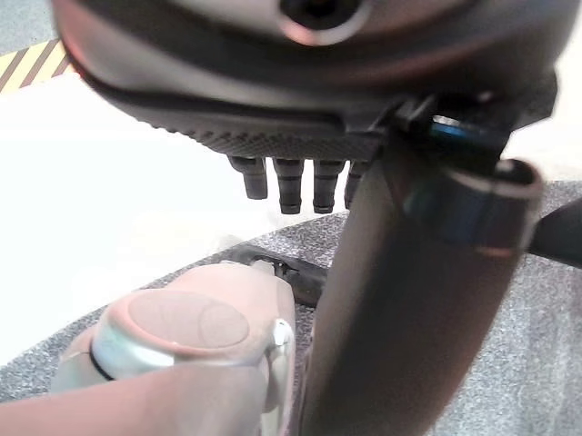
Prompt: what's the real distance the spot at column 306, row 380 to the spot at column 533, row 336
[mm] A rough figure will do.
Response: 588 mm

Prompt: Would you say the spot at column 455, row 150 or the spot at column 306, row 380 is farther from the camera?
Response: The spot at column 306, row 380

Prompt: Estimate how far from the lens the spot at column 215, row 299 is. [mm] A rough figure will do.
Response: 166 mm

